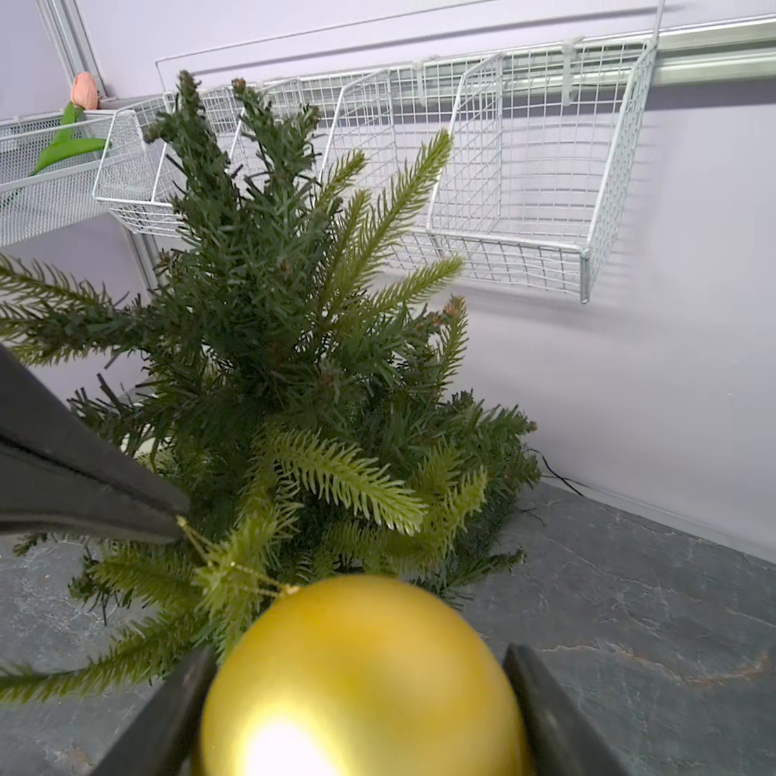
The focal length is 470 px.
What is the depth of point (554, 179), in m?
0.417
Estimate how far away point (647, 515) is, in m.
0.503
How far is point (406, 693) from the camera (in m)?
0.070
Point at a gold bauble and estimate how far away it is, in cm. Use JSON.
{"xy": [365, 740], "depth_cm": 6.6}
